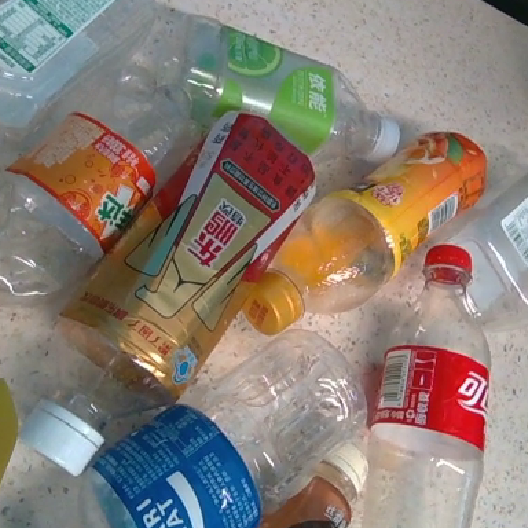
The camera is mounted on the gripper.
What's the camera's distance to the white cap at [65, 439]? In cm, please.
The white cap at [65, 439] is at a depth of 20.0 cm.

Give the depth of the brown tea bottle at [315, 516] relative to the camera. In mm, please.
Along the camera's viewing axis, the brown tea bottle at [315, 516] is 244 mm out.

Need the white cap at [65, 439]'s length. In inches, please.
Judging from the image, the white cap at [65, 439] is about 1.1 in long.

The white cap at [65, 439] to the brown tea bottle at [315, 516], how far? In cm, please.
Measured in 3D, the distance from the white cap at [65, 439] to the brown tea bottle at [315, 516] is 12.0 cm.

